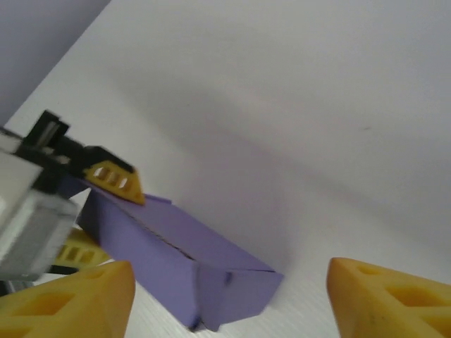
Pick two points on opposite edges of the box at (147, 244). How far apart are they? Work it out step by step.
Actual size ~ 16.4 cm
Endpoints: (85, 204), (256, 315)
Apparent size = sqrt((256 - 85)**2 + (315 - 204)**2) = 204 px
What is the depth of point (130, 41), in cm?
50.4
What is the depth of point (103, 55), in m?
0.519
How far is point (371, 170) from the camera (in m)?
0.261
